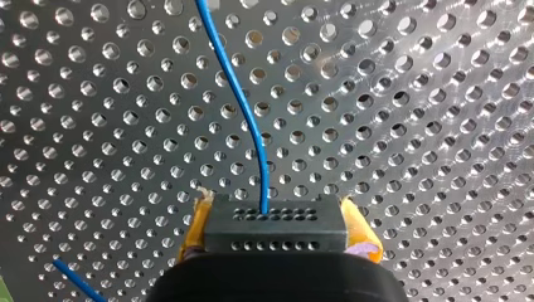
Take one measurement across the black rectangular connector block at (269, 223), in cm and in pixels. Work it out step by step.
Physical size ≈ 4.1 cm
Edge pixels: (207, 223), (344, 223)
Apparent size = 344 − 207 = 137 px
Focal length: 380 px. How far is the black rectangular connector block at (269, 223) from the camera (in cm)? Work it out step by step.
Distance = focal length × physical size ÷ apparent size = 380 × 4.1 ÷ 137 = 11.4 cm
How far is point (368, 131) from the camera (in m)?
0.232
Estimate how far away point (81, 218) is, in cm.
27.3
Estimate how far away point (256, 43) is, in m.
0.208
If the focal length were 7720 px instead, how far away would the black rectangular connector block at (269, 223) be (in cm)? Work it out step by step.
Distance = focal length × physical size ÷ apparent size = 7720 × 4.1 ÷ 137 = 231.0 cm
